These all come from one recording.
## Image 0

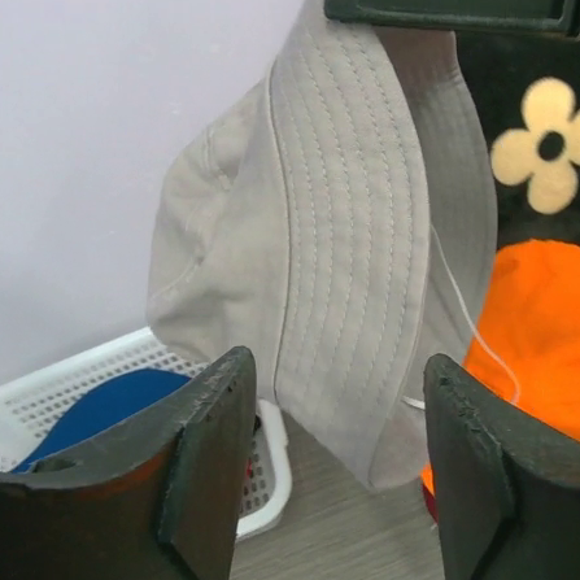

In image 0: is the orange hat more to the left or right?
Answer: right
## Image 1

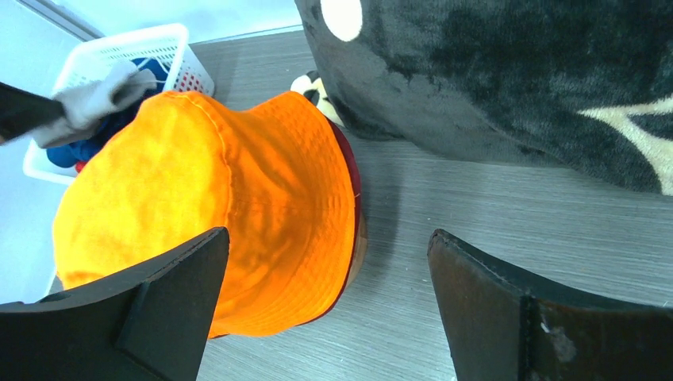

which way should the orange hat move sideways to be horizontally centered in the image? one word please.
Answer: right
